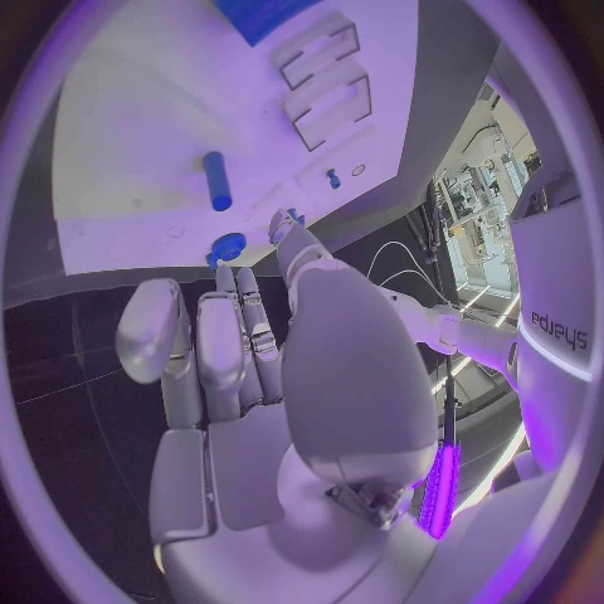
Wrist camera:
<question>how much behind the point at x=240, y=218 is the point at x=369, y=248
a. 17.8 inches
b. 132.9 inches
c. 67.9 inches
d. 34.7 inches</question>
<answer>a</answer>
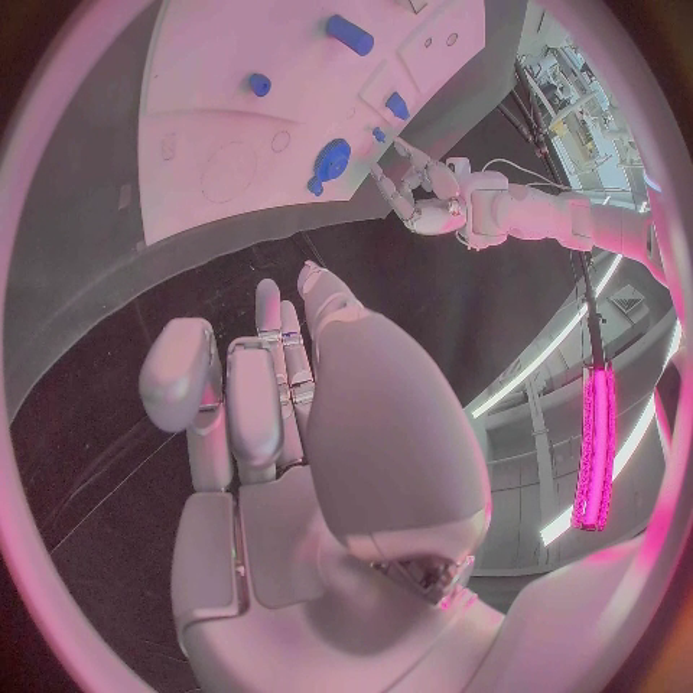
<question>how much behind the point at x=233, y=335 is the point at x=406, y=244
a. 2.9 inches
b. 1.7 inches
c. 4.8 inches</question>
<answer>c</answer>
